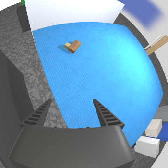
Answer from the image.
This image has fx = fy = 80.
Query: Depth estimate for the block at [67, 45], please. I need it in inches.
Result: about 17.6 inches
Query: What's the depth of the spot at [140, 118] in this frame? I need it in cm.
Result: about 51.6 centimeters
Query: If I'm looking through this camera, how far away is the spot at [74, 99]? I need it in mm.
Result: about 403 millimeters
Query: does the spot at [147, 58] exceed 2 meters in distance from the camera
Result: nope
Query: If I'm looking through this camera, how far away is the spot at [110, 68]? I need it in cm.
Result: about 53.3 centimeters
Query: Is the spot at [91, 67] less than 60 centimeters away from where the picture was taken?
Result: yep
